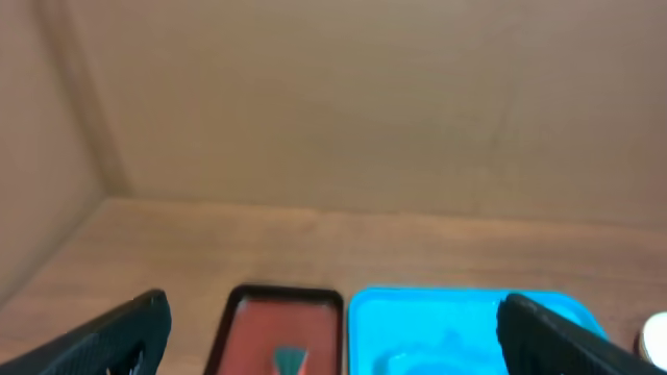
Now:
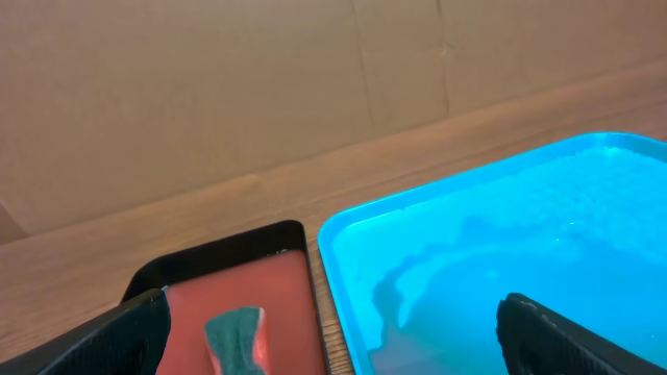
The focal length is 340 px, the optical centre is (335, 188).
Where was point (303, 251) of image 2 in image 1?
[338, 311]
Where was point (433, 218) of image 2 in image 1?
[427, 319]
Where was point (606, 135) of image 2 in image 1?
[570, 301]
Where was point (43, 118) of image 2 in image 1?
[177, 126]
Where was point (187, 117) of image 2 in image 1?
[278, 156]
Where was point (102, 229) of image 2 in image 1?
[194, 216]
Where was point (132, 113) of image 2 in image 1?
[241, 142]
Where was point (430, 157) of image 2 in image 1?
[445, 257]
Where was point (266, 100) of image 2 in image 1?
[341, 163]
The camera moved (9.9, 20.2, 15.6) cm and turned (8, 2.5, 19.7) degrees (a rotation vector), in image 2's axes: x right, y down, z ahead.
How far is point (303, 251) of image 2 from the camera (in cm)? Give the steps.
In image 1: (338, 311)
Lens distortion: small
Corrected for the turn = (338, 311) rotated by (-8, -2.5, -19.7) degrees = (375, 360)
Disparity in y = 360 - 251 = 109 px
Pixels from centre = 360 - 188 = 172 px
Depth = (focal length * move down - pixels from centre * move ahead) / disparity = (340 * 20.2 - 172 * 15.6) / 109 = (6868 - 2683.2) / 109 = 4184.8 / 109 = 38.4 cm
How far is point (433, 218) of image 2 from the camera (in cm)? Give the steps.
In image 1: (427, 319)
Lens distortion: small
Corrected for the turn = (427, 319) rotated by (-8, -2.5, -19.7) degrees = (465, 335)
Disparity in y = 335 - 218 = 117 px
Pixels from centre = 335 - 188 = 147 px
Depth = (focal length * move down - pixels from centre * move ahead) / disparity = (340 * 20.2 - 147 * 15.6) / 117 = (6868 - 2293.2) / 117 = 4574.8 / 117 = 39.1 cm
